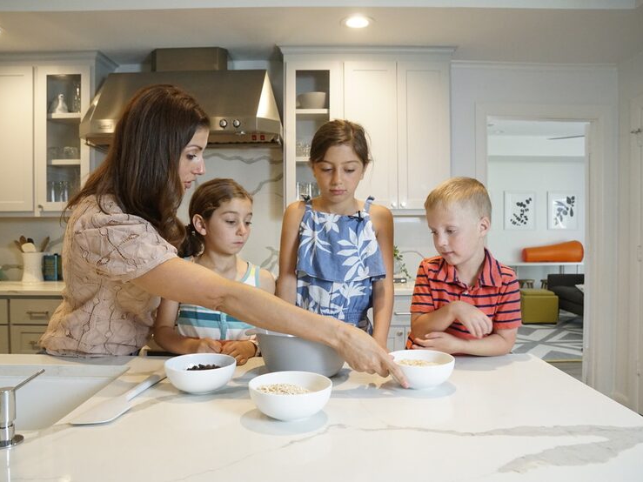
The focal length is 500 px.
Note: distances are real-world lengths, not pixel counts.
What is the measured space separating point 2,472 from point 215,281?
47cm

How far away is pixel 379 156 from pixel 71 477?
2.72m

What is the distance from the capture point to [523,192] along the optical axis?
8.21 meters

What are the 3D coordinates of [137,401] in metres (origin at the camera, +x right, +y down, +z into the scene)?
(-0.35, 0.31, 0.95)

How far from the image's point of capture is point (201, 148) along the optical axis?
1.21 metres

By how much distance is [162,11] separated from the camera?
8.65 feet

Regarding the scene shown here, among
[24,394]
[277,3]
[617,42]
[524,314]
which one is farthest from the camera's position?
[524,314]

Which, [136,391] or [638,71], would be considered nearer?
[136,391]

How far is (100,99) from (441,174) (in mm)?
2160

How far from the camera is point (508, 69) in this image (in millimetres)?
3476

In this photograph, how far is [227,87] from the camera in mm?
3040

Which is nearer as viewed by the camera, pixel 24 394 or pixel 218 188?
pixel 24 394

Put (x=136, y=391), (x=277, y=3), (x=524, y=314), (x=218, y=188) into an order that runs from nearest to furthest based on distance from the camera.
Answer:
(x=136, y=391)
(x=218, y=188)
(x=277, y=3)
(x=524, y=314)

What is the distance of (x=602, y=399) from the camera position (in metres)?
0.98

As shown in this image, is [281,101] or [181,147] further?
[281,101]

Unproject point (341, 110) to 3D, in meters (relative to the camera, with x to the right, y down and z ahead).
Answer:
(0.12, -0.82, 3.14)

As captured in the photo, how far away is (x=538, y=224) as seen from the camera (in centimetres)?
818

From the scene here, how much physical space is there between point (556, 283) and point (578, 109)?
4260 mm

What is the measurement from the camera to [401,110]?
3.14m

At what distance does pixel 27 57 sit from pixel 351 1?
217 centimetres

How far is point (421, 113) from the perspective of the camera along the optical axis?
3.15 metres

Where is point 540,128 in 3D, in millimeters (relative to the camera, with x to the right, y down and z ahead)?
(2991, -1538, 6871)

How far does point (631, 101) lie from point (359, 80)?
1854 mm
